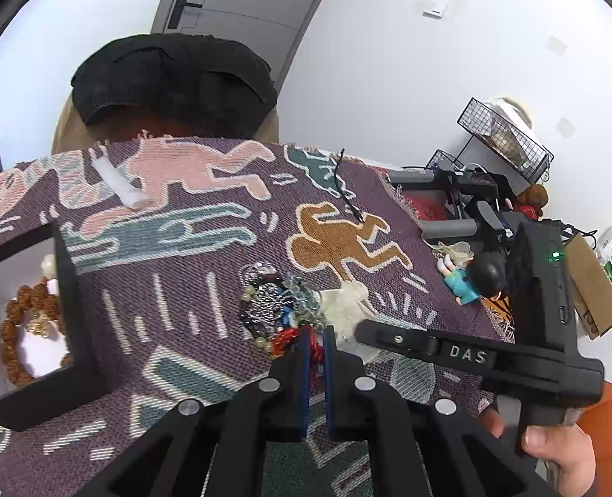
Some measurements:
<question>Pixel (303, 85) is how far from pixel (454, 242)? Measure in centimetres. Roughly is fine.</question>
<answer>135 cm or so.</answer>
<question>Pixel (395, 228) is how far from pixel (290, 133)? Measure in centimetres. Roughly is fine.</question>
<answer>130 cm or so.</answer>
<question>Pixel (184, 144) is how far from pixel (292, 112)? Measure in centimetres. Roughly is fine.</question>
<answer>131 cm or so.</answer>
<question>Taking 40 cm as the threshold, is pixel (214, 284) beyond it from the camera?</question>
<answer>no</answer>
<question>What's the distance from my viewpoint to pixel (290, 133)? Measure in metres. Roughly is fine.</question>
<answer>The depth is 1.48 m.</answer>
